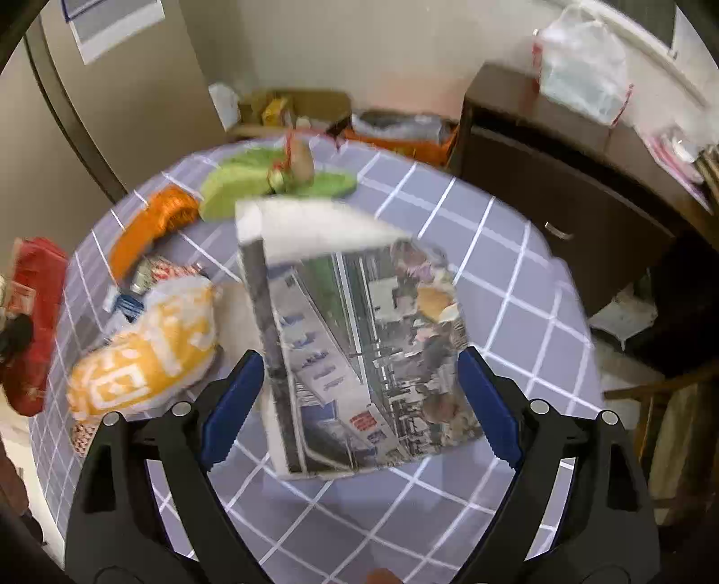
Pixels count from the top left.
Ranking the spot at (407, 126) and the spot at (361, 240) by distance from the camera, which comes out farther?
The spot at (407, 126)

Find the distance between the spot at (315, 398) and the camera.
0.113m

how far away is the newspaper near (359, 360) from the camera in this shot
0.118m

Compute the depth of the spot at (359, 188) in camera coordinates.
0.200m

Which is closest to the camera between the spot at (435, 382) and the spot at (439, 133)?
The spot at (435, 382)

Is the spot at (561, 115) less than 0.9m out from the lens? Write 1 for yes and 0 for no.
1

